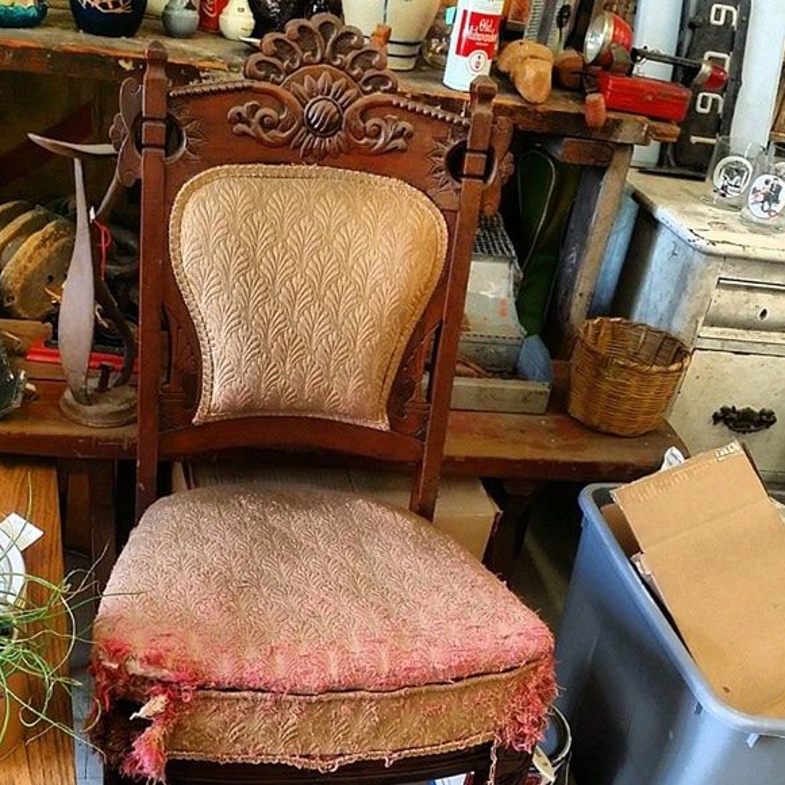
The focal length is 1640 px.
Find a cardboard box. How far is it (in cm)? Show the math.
Pixel: (381, 487)
Edges: (176, 468), (500, 514)
Size in the image = sqrt((500 - 176)**2 + (514 - 468)**2) = 327 px
Physical size ~ 42.5 cm
Depth = focal length * physical size / size in the image = 1640 * 42.5 / 327 = 213.1 cm
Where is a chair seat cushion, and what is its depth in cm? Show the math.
Pixel: (312, 637)
Edges: (97, 616), (551, 661)
Size in the image = sqrt((551 - 97)**2 + (661 - 616)**2) = 456 px
Physical size ~ 46.8 cm
Depth = focal length * physical size / size in the image = 1640 * 46.8 / 456 = 168.3 cm
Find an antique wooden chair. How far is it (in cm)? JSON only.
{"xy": [323, 366], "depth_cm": 185.1}
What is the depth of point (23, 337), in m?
2.20
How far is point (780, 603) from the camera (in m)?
1.90
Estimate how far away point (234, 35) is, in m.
2.14
